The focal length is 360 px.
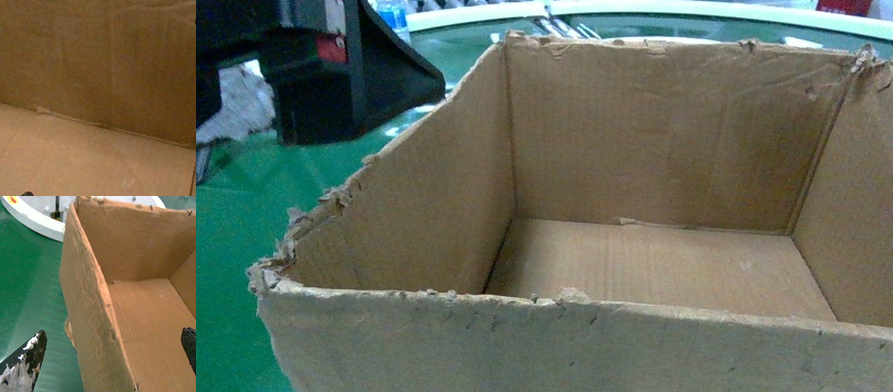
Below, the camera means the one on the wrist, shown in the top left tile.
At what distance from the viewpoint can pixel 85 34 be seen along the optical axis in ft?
0.96

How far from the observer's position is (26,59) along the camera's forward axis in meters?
0.34

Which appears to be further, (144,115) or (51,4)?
(144,115)

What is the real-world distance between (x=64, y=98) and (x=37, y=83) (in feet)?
0.09

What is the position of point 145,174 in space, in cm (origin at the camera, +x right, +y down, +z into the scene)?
(4.6, 7.4, 34.3)

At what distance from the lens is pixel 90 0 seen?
268 millimetres

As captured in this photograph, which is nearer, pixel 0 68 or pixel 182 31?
pixel 182 31

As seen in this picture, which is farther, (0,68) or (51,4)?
(0,68)

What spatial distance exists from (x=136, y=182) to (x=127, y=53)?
127mm

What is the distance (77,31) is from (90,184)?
0.14 m

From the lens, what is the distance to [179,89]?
30.1cm

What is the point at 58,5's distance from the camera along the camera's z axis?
0.28 metres

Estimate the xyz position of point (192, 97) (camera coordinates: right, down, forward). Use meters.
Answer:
(0.080, -0.001, 0.301)

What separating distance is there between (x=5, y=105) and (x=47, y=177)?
4.09 inches

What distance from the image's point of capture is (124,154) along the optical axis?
35.9cm

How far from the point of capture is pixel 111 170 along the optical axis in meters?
0.35

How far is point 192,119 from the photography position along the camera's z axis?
32.4 cm

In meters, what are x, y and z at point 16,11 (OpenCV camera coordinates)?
(-0.063, -0.067, 0.302)

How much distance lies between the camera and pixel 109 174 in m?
0.35

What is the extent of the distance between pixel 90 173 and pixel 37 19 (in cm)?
14.8

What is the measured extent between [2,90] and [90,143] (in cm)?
10.8
